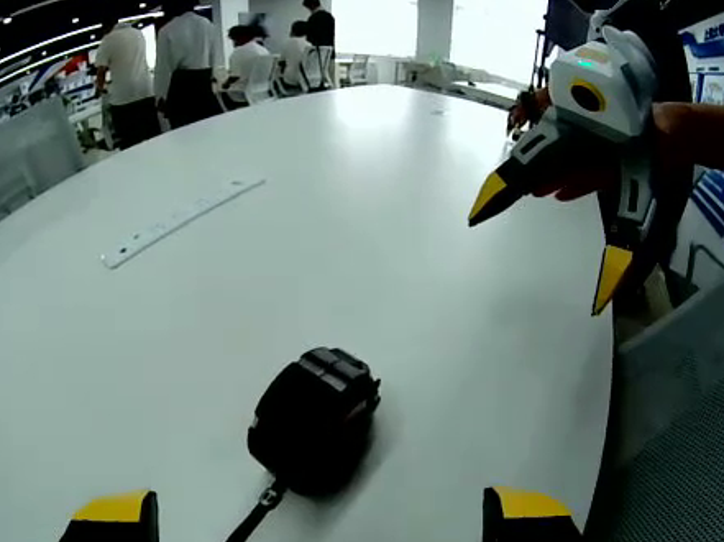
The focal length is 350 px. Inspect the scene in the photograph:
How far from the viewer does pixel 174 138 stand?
82.7 cm

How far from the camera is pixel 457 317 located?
1.102ft

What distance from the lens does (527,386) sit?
0.274 metres

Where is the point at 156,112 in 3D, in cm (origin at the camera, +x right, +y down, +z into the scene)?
(-149.5, -126.6, 212.4)

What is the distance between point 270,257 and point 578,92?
35.0 centimetres

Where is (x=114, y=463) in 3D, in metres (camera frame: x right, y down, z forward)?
(-0.187, 0.139, 0.184)

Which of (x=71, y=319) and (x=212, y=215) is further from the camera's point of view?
(x=212, y=215)

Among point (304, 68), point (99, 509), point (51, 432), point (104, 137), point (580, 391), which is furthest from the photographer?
point (304, 68)

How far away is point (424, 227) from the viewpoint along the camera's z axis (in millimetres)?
471

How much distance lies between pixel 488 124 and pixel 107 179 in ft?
3.883

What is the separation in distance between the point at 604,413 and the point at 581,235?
0.370 m

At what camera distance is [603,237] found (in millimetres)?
539

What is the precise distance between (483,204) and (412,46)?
5823 mm

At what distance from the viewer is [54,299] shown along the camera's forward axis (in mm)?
315

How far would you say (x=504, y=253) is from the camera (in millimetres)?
440

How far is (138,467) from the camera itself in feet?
0.613

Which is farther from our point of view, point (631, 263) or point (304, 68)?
point (304, 68)

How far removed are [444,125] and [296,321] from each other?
89.5cm

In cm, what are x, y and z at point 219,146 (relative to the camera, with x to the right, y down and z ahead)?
(-32.2, -29.8, 73.1)

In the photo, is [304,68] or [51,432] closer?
[51,432]

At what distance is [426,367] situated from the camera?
0.286 meters

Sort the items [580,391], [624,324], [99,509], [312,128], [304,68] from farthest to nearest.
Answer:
[304,68], [312,128], [624,324], [580,391], [99,509]

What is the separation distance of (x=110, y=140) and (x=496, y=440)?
3335 millimetres
